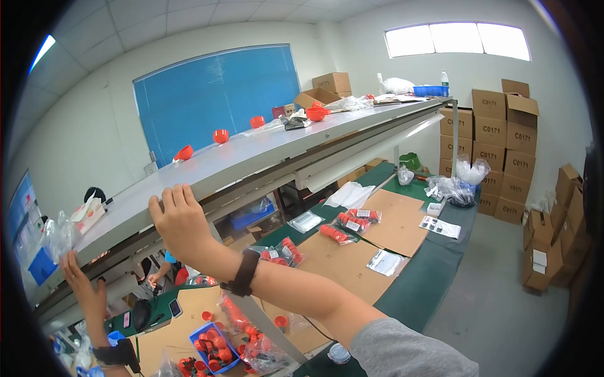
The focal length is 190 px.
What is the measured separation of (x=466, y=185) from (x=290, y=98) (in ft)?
8.392

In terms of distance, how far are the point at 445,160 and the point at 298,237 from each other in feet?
7.437

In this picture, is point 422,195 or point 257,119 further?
point 422,195

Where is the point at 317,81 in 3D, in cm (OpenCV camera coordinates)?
(22.7, -177.9, 279.2)

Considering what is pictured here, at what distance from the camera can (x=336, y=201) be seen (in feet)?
5.454

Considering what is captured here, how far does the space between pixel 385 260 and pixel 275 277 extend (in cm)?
95.0

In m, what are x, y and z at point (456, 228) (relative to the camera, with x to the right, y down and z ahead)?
(1.039, 0.264, 0.991)

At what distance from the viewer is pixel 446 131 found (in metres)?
1.901

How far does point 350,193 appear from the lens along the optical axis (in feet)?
5.605

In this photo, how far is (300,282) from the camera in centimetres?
25.5

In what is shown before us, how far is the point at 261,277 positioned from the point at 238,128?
255.3 centimetres

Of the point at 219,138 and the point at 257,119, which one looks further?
the point at 257,119

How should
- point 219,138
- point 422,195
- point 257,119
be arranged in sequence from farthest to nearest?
1. point 422,195
2. point 257,119
3. point 219,138

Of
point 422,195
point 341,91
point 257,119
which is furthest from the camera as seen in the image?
point 341,91

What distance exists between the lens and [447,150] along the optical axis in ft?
6.682

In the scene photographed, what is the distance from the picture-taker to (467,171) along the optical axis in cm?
126.1

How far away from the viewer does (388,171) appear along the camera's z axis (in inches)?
73.35

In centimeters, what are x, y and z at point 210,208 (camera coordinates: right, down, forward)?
(-19.3, 3.9, 36.9)

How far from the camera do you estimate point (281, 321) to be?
2.502ft

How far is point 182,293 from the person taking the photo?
98.4 centimetres

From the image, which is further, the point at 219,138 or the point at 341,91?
the point at 341,91

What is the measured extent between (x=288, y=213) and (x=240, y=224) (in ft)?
2.709

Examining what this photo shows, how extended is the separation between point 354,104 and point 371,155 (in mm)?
228
